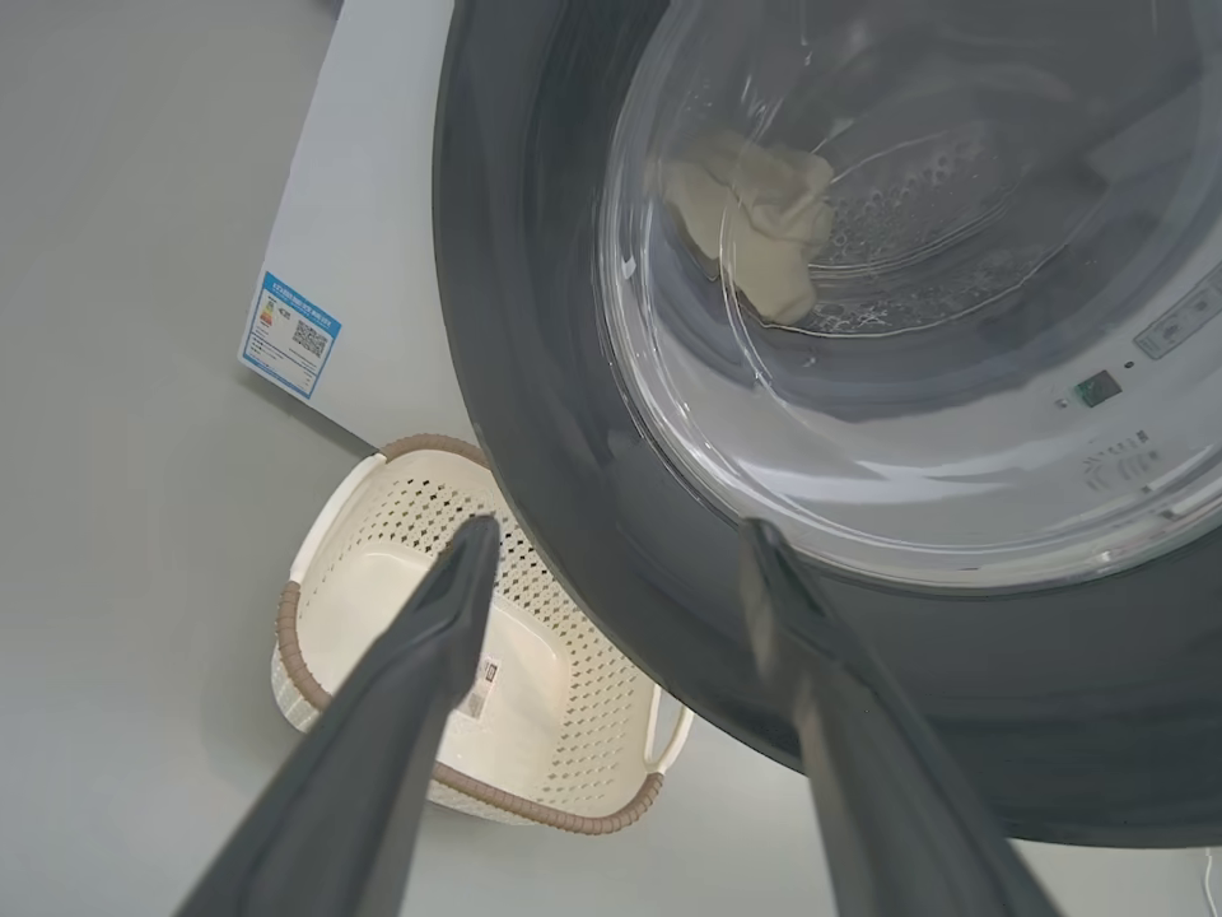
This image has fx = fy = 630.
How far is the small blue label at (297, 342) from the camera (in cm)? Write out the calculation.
Physical size ≈ 7.0 cm
Endpoints: (252, 315), (326, 359)
Size in the image = √((326 − 252)² + (359 − 315)²) = 86 px
Distance from the camera = focal length × physical size ÷ size in the image = 630 × 7.0 ÷ 86 = 51.3 cm
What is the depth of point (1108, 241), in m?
0.346
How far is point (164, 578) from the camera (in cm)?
46.6
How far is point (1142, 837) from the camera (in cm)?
21.9
